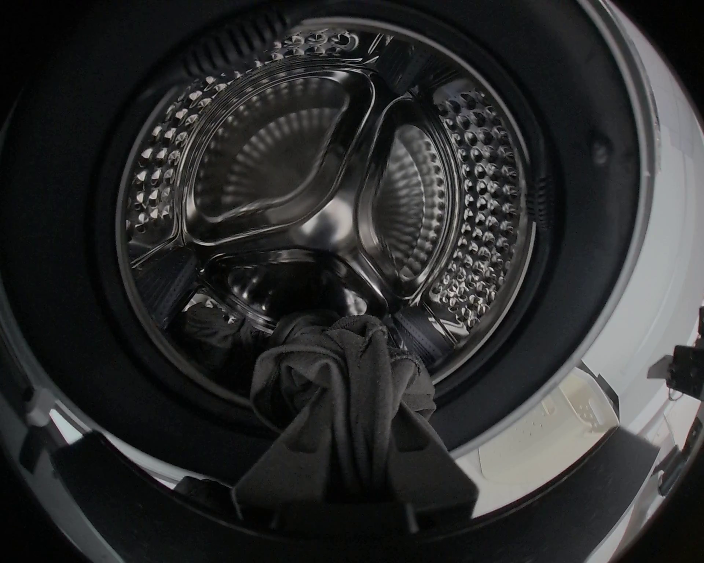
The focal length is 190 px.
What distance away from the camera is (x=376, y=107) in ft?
0.739

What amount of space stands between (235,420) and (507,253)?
399 millimetres

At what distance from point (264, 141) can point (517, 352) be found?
409 mm

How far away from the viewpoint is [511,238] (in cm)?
23.0

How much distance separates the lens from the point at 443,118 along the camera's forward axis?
0.764 feet

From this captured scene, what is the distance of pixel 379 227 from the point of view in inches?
12.81

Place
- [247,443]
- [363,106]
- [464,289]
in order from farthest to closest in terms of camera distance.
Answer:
[464,289]
[363,106]
[247,443]

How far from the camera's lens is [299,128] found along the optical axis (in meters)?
0.233

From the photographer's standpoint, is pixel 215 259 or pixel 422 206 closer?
pixel 215 259

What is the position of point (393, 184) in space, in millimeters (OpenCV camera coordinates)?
(73, -168, 304)

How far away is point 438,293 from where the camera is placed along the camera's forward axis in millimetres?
385

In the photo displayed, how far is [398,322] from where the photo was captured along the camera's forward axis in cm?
37.8

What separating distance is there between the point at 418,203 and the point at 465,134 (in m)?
0.153

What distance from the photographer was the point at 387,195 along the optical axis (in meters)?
0.309

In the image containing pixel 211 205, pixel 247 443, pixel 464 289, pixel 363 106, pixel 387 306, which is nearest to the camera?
pixel 247 443

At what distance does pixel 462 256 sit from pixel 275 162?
1.215 ft

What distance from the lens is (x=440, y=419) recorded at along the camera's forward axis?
16.0cm

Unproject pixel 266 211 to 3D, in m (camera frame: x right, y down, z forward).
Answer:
(-0.128, -0.106, 0.265)

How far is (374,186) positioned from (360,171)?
3.4 centimetres

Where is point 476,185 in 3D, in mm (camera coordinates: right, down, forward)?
(214, -164, 267)

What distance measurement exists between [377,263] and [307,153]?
0.735ft

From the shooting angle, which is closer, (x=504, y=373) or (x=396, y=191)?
(x=504, y=373)

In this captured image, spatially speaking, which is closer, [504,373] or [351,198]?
[504,373]
